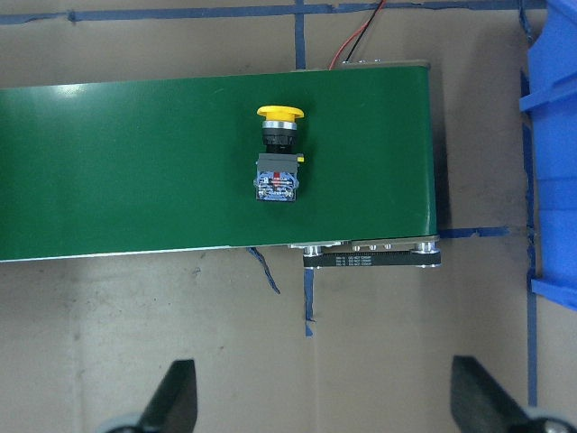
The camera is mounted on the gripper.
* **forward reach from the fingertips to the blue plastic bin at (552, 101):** 24 cm
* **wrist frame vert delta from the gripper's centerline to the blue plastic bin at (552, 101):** up by 14 cm
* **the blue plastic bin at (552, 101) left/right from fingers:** right by 23 cm
